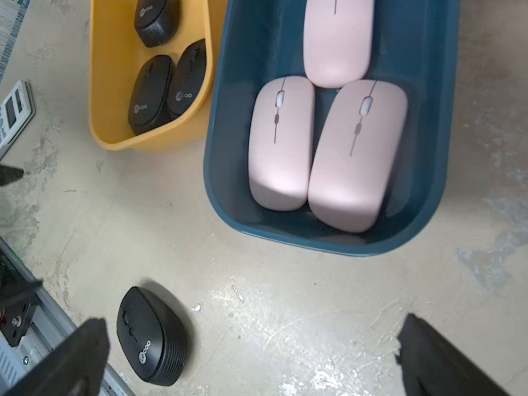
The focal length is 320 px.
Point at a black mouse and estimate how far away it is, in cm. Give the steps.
Position in the image: (149, 325)
Edge pixels: (123, 350), (180, 321)
Size in pixels = √((180 - 123)² + (350 - 321)²) = 64 px
True size ≈ 6.2 cm
Distance from the camera = focal length · true size / size in pixels = 320 · 6.2 / 64 = 31.0 cm
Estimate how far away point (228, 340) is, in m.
0.289
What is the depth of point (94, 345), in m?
0.090
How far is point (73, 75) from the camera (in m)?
0.494
